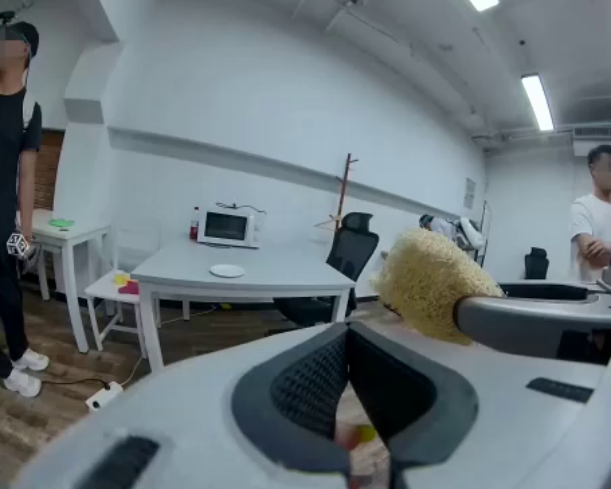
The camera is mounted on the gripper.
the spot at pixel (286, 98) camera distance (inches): 63
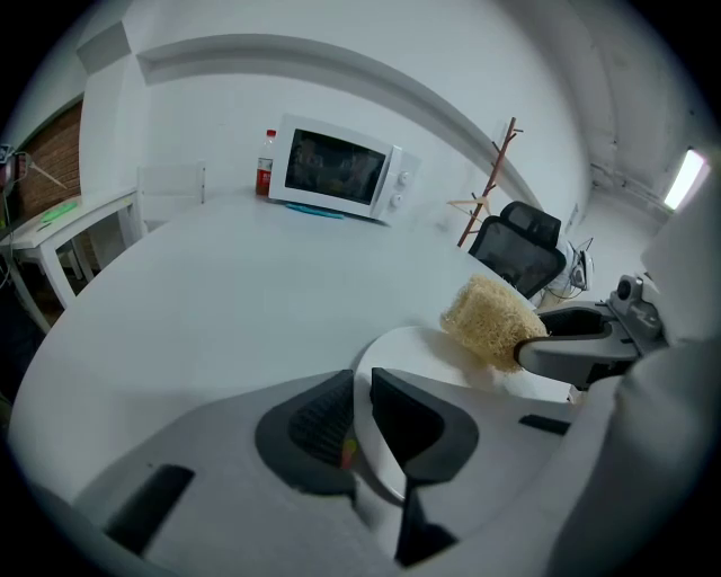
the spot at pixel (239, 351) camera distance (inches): 4
